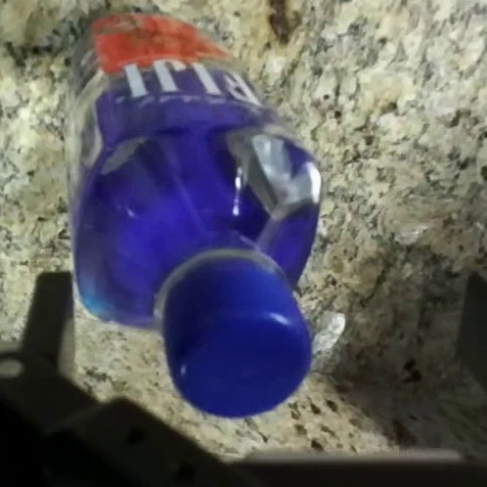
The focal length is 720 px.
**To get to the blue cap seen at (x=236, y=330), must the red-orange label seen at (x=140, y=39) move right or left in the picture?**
Right.

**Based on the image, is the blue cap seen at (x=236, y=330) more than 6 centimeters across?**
No.

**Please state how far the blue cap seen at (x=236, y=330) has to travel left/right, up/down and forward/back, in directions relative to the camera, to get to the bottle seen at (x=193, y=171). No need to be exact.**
Left by 1 centimeter; up by 3 centimeters; forward by 3 centimeters.

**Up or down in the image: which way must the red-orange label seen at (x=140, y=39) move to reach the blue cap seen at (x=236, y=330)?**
Down.

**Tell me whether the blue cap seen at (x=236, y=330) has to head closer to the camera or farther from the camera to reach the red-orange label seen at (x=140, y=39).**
Farther.

